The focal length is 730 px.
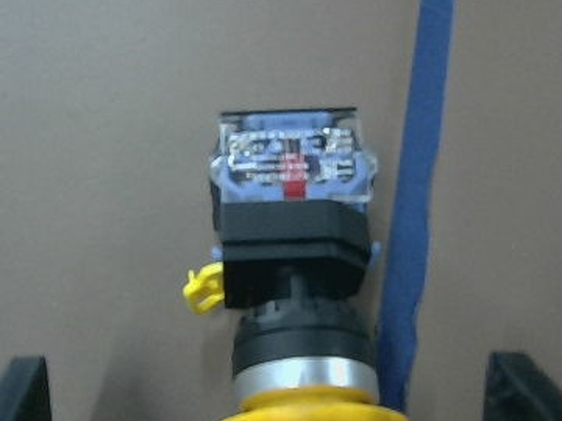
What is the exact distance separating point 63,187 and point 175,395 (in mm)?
63

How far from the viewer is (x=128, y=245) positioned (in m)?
0.184

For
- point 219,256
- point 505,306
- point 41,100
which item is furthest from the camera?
point 41,100

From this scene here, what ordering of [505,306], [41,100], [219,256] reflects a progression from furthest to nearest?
1. [41,100]
2. [505,306]
3. [219,256]

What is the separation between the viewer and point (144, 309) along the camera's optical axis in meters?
0.177

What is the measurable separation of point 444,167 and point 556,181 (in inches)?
1.13

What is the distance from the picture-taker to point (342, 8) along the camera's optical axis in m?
0.221

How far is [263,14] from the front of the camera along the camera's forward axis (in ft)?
0.717

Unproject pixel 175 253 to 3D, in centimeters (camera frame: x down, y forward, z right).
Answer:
(1.1, 18.4, -2.7)

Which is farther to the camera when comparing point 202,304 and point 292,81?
point 292,81

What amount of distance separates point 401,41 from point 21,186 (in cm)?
11.6

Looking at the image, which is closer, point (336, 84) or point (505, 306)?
point (505, 306)

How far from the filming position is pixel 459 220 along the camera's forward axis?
0.191 meters

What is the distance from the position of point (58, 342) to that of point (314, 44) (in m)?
0.111

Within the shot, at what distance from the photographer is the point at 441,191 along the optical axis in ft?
0.640

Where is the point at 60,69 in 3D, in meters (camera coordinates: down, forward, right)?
(-0.041, 0.207, -0.064)

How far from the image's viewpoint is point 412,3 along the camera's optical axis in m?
0.223

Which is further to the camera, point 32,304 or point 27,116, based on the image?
point 27,116

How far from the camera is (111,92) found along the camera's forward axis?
0.204m

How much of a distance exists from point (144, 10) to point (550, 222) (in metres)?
0.129

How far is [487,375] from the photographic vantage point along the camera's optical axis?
0.148 meters

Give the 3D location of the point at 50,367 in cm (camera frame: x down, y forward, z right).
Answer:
(3.7, 16.9, -5.4)

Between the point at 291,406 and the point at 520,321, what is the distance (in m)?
0.071
